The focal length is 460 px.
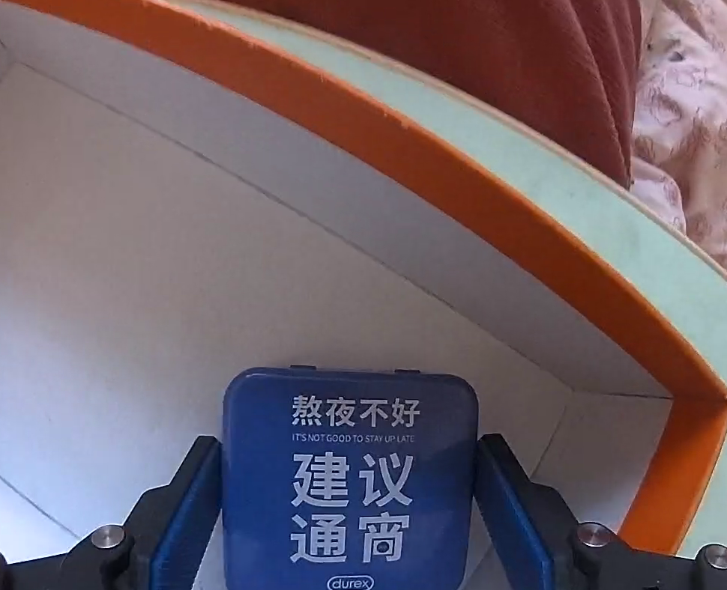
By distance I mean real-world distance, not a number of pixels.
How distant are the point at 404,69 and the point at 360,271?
75 mm

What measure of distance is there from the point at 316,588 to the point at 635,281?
0.490 ft

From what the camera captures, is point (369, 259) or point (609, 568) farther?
point (369, 259)

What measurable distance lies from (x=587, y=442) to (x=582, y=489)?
15 millimetres

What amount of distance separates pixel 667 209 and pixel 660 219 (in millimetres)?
174

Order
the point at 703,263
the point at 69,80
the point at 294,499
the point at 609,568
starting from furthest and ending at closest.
1. the point at 703,263
2. the point at 69,80
3. the point at 294,499
4. the point at 609,568

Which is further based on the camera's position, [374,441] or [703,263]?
[703,263]

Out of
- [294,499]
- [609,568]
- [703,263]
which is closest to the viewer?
[609,568]

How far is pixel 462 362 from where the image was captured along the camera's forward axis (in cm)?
13.1

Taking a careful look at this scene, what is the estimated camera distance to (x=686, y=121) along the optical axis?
10.67 inches

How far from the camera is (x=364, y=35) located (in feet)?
0.465

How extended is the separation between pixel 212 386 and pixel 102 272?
4.7cm

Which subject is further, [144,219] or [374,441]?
[144,219]

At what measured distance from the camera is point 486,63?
0.142 meters

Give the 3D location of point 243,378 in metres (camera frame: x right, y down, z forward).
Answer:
(-0.027, 0.019, 0.102)

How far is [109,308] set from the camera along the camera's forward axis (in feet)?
0.388

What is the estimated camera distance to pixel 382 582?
98mm

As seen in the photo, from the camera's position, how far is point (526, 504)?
84mm

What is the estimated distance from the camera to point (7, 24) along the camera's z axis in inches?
3.81

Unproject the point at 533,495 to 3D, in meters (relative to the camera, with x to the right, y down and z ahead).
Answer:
(0.036, 0.042, 0.086)

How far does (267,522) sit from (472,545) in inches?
2.51

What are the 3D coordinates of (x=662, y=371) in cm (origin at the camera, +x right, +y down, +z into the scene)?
(7.0, 1.7, 9.0)

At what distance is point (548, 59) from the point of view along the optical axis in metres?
0.140
